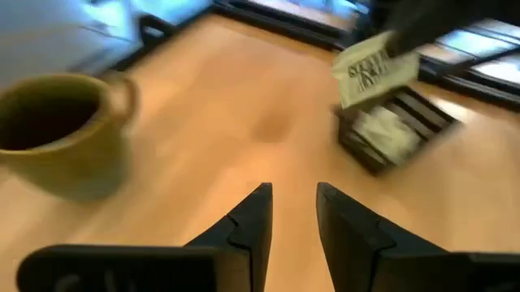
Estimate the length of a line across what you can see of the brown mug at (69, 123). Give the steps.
Physical size ≈ 12.2 cm
Edges: (69, 74), (69, 198)
Size in the image = 198 - 74 = 124 px
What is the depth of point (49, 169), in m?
0.21
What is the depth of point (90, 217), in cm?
28.4
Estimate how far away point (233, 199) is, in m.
0.32
